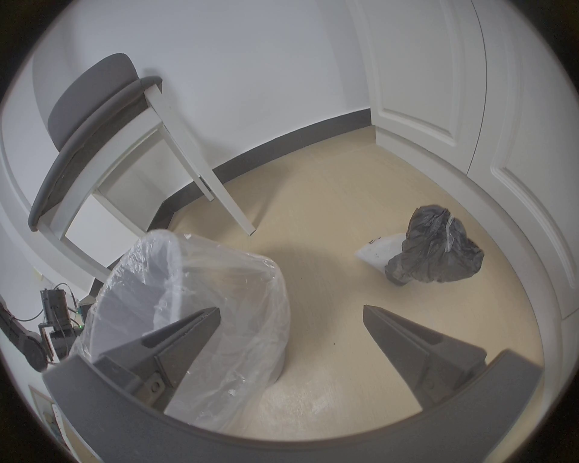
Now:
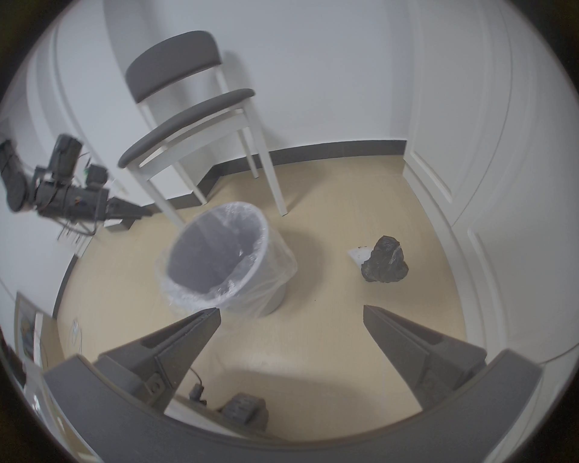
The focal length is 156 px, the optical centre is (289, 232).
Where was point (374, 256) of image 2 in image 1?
[412, 247]
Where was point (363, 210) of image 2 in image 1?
[351, 194]
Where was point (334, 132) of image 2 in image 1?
[285, 122]
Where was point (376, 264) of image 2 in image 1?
[418, 259]
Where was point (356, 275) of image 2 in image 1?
[382, 284]
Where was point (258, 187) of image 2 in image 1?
[215, 210]
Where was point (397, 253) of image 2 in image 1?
[453, 228]
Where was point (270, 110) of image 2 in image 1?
[205, 118]
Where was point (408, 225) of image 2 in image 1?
[412, 193]
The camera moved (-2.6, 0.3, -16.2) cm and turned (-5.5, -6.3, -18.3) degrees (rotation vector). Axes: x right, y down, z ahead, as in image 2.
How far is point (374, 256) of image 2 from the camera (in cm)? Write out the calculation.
Same point in image 1: (412, 247)
Lens distortion: too large to triangulate
Estimated depth ≈ 30.9 cm
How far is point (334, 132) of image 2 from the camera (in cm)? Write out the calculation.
Same point in image 1: (285, 122)
Lens distortion: too large to triangulate
Estimated depth ≈ 70.7 cm
